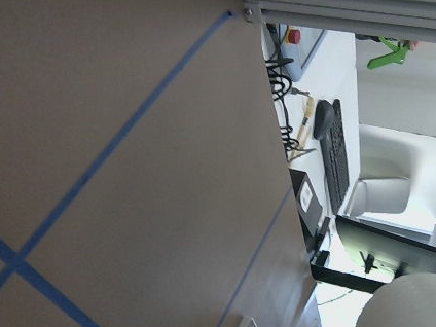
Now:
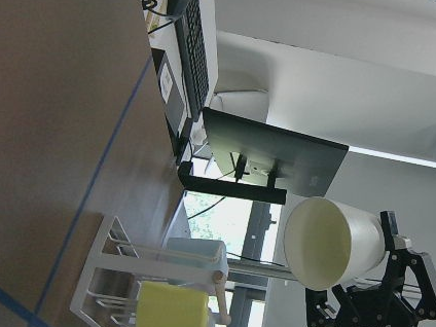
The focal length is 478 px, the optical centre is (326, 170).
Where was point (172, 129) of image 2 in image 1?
[309, 231]
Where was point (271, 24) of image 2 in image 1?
[414, 116]
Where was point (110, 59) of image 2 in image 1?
[255, 195]
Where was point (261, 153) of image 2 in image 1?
[387, 255]
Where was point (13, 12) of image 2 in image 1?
[188, 186]
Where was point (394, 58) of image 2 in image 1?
out of view
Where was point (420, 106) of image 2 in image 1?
out of view
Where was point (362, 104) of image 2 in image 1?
out of view
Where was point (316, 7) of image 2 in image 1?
out of view
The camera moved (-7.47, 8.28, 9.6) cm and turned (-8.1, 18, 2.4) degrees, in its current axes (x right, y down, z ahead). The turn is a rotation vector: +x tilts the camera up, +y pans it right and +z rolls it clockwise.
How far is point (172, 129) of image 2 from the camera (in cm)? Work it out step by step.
Match in image 1: (309, 231)
Lens distortion: small
Without the rotation = (309, 231) rotated by (8.1, -18, -2.4) degrees = (154, 168)
Shift in y = 168 − 129 = 39 px
Pixels from centre = 168 − 170 = -2 px
Depth = (focal length × move down − pixels from centre × move ahead) / shift = (478 × 8.28 − (-2) × 9.6) / 39 = (3957.84 − (-19.2)) / 39 = 3977.04 / 39 = 102.0 cm
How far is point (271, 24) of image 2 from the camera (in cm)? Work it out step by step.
Match in image 1: (414, 116)
Lens distortion: small
Without the rotation = (414, 116) rotated by (8.1, -18, -2.4) degrees = (259, 46)
Shift in y = 46 − 24 = 22 px
Pixels from centre = 46 − 170 = -124 px
Depth = (focal length × move down − pixels from centre × move ahead) / shift = (478 × 8.28 − (-124) × 9.6) / 22 = (3957.84 − (-1190.4)) / 22 = 5148.24 / 22 = 234.0 cm
